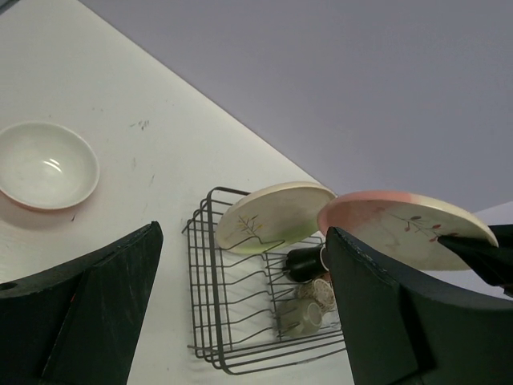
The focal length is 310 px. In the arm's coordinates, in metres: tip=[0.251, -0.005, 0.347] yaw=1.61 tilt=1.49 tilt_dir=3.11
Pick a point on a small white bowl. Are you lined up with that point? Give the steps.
Small white bowl: at (49, 164)
Going straight down, the gripper lands at: (58, 328)
Gap right in the image ≈ -0.079 m
Gap up in the image ≈ 0.191 m
Image right, in the arm's axes = (cos(yaw), sin(yaw)) = (cos(1.61), sin(1.61)) = (-0.039, 0.999)
Image up, in the arm's axes = (-sin(yaw), cos(yaw)) = (-0.999, -0.039)
Move = gap right × image right + gap up × image up = -0.079 × (-0.039, 0.999) + 0.191 × (-0.999, -0.039) = (-0.188, -0.086) m
Goal = tip + move = (0.251, -0.005) + (-0.188, -0.086) = (0.063, -0.091) m
Length of the move = √((-0.188)² + (-0.086)²) = 0.207 m
Lined up (within 0.02 m)? 0.207 ≥ 0.02, so no
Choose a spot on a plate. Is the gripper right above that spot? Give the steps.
Plate: at (401, 224)
Going straight down, the gripper lands at: (58, 328)
Gap right in the image ≈ 0.253 m
Gap up in the image ≈ 0.106 m
Image right, in the arm's axes = (cos(yaw), sin(yaw)) = (cos(1.61), sin(1.61)) = (-0.039, 0.999)
Image up, in the arm's axes = (-sin(yaw), cos(yaw)) = (-0.999, -0.039)
Move = gap right × image right + gap up × image up = 0.253 × (-0.039, 0.999) + 0.106 × (-0.999, -0.039) = (-0.116, 0.249) m
Goal = tip + move = (0.251, -0.005) + (-0.116, 0.249) = (0.135, 0.244) m
Length of the move = √((-0.116)² + 0.249²) = 0.275 m
Lined up (within 0.02 m)? 0.275 ≥ 0.02, so no
